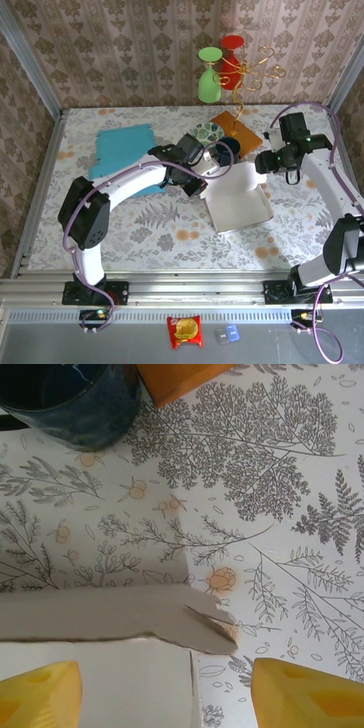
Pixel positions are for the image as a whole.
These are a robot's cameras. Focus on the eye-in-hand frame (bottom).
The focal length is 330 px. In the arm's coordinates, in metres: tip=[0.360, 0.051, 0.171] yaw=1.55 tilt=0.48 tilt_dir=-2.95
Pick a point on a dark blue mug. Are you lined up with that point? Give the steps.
Dark blue mug: at (60, 391)
Going straight down, the gripper lands at: (186, 603)
Offset right in the image ~ -0.095 m
Offset up in the image ~ 0.165 m
Image right, in the arm's axes = (cos(yaw), sin(yaw)) = (cos(1.55), sin(1.55)) = (0.021, 1.000)
Image up, in the arm's axes = (-sin(yaw), cos(yaw)) = (-1.000, 0.021)
Move = offset right * image right + offset up * image up = -0.095 * (0.021, 1.000) + 0.165 * (-1.000, 0.021) = (-0.167, -0.092) m
New position = tip + move = (0.360, 0.051) + (-0.167, -0.092) = (0.193, -0.041) m
Distance to move = sqrt((-0.167)**2 + (-0.092)**2) = 0.191 m
Lined up (within 0.02 m)? 0.191 >= 0.02, so no
